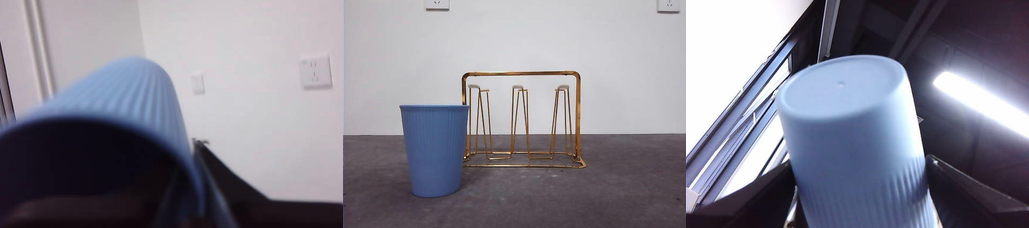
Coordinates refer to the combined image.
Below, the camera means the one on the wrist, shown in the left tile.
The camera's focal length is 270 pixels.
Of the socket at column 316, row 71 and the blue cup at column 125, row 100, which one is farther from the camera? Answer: the socket
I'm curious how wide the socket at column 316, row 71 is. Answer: 3.3 in
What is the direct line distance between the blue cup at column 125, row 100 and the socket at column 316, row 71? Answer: 29.5 in
